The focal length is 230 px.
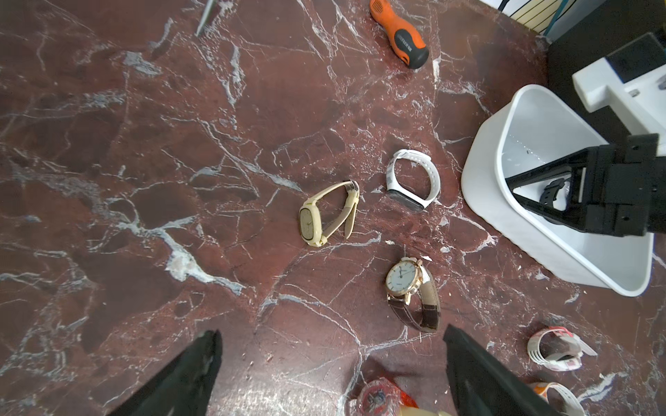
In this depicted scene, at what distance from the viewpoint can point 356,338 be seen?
0.759ft

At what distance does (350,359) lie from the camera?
226 mm

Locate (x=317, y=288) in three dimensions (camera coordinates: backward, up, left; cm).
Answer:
(-22.9, -7.5, 1.4)

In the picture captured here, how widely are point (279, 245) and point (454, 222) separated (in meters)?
0.212

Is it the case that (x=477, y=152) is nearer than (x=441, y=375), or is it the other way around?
(x=441, y=375)

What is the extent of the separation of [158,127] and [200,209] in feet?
0.266

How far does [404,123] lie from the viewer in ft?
0.965

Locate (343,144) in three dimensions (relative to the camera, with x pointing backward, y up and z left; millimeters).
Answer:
(-265, 67, -13)

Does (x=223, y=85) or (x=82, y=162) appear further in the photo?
(x=223, y=85)

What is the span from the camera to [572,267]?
27.3 cm

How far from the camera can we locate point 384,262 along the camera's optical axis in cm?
25.4

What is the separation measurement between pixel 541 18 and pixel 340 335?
24.04 inches

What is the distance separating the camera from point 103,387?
173mm

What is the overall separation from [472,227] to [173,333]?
333mm

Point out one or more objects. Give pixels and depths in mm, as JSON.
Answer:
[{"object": "white storage box", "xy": [486, 172], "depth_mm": 255}, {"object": "black watch", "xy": [553, 189], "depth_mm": 311}]

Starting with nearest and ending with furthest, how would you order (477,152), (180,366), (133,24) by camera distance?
(180,366) < (133,24) < (477,152)

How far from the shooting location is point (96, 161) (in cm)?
19.7

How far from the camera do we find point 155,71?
223 millimetres
